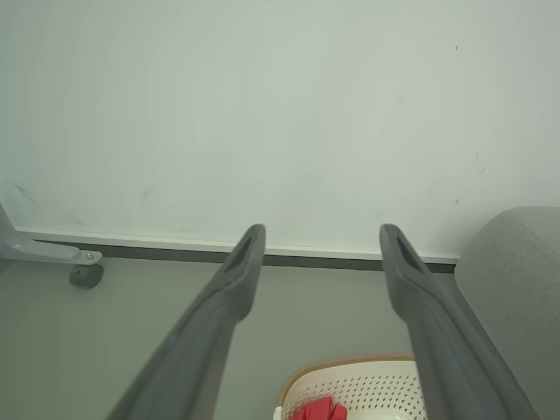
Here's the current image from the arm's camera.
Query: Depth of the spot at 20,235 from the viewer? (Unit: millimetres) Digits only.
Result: 688
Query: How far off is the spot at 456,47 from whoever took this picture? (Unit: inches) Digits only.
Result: 20.7
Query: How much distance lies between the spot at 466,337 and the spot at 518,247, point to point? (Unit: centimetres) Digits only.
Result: 61.2
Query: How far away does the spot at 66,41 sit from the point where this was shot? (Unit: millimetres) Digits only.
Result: 549
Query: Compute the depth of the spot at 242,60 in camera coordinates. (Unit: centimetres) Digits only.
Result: 55.7
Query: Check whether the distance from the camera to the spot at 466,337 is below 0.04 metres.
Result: Nope
